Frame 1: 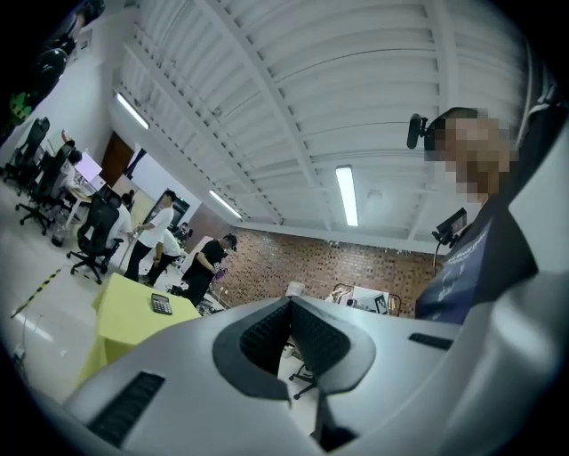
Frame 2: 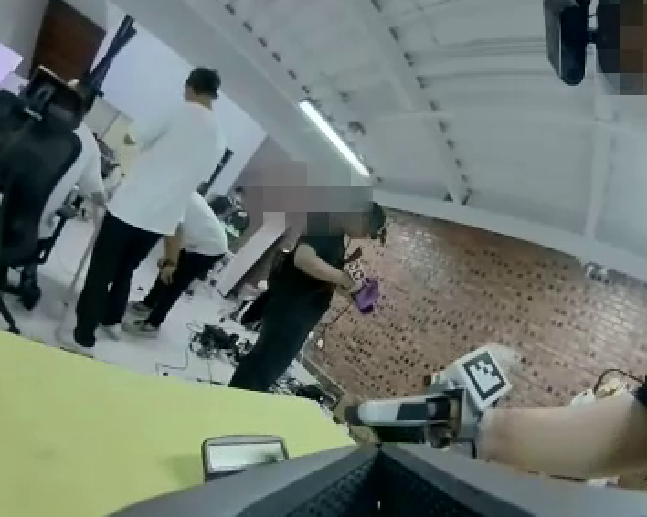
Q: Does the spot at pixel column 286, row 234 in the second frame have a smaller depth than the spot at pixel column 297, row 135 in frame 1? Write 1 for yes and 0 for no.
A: 0
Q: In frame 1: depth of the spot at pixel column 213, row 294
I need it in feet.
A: 11.8
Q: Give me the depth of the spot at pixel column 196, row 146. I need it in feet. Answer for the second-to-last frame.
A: 7.9
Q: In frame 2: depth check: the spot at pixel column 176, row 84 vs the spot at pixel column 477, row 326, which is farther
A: spot at pixel column 176, row 84
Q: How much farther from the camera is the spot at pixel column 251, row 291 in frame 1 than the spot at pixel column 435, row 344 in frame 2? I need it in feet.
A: 2.1
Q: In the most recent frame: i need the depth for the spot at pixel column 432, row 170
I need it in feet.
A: 10.6
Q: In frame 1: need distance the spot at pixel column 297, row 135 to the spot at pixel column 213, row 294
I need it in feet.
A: 14.8
